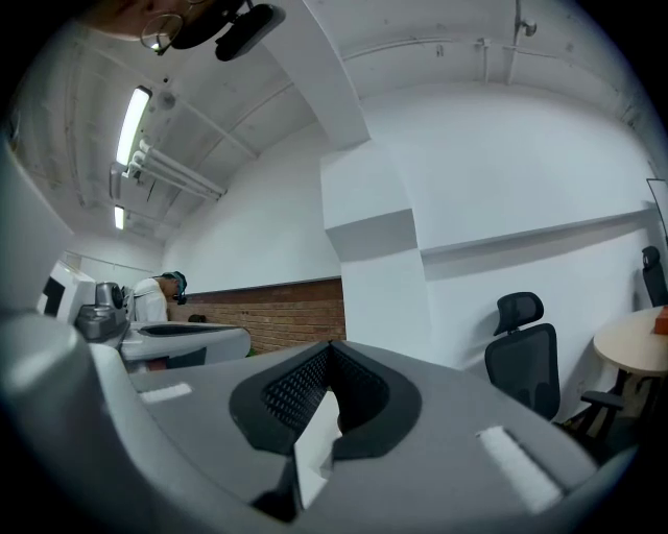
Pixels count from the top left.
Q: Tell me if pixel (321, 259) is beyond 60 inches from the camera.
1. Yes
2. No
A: 2. No
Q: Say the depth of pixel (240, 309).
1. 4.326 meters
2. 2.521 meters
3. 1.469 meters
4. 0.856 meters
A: 3. 1.469 meters
